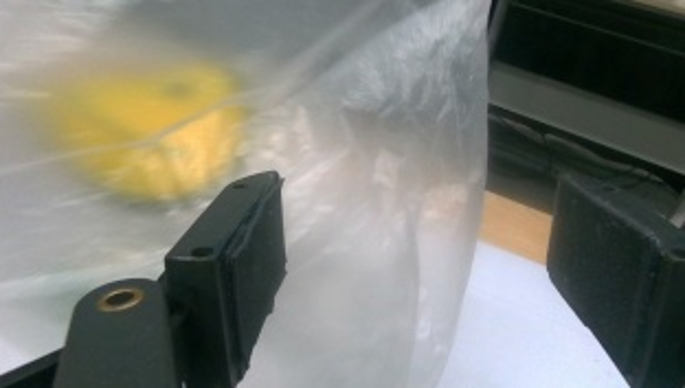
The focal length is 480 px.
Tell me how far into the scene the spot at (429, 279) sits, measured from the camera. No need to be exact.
It's roughly 12 in from the lens.
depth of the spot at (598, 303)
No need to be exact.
Roughly 3 in from the viewpoint.
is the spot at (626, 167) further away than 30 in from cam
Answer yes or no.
yes
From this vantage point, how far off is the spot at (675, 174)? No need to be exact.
Roughly 60 in from the viewpoint.
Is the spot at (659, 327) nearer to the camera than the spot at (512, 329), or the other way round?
The spot at (659, 327) is in front.
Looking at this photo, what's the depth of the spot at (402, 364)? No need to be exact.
About 10 in.
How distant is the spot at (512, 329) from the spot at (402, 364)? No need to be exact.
Roughly 3 in in a straight line.
